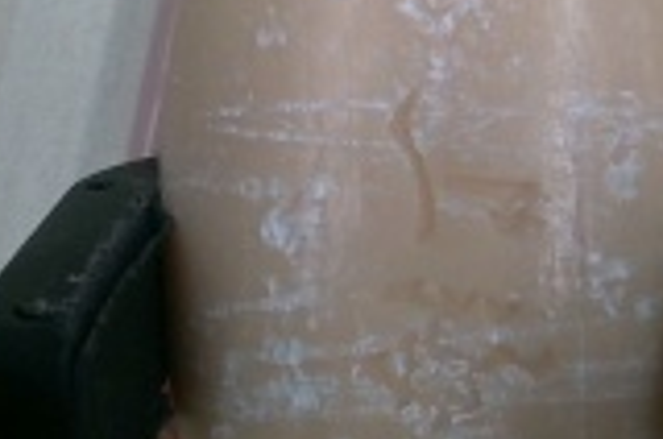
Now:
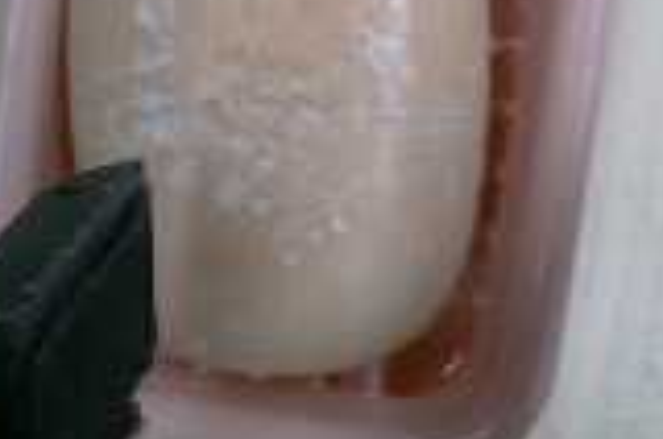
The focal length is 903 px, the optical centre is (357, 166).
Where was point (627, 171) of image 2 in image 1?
out of view
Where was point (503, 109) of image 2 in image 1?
out of view
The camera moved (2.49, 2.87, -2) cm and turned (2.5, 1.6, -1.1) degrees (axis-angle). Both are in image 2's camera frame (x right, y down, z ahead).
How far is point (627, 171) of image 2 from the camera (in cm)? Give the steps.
Match in image 1: out of view, so can't triangulate
Estimated depth ≈ 15.7 cm
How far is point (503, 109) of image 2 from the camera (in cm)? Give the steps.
Match in image 1: out of view, so can't triangulate
Estimated depth ≈ 13.8 cm
